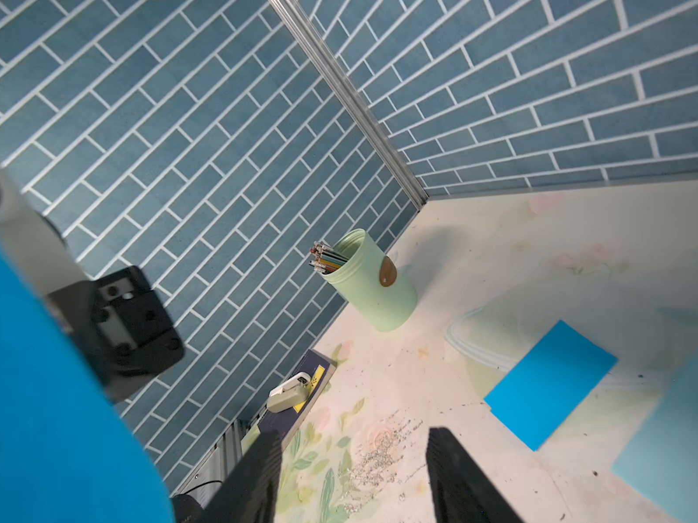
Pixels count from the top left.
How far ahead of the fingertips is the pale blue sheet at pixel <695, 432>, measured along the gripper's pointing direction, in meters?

Roughly 0.093 meters

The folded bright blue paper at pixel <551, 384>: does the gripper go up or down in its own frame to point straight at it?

Down

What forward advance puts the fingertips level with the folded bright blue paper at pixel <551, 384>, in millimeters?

Roughly 165 millimeters

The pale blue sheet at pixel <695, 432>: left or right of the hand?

Right

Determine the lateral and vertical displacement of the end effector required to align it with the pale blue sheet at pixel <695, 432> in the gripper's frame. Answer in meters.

Right 0.272 meters; down 0.119 meters

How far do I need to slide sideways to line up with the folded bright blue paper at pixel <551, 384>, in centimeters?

Right 21.1 centimeters

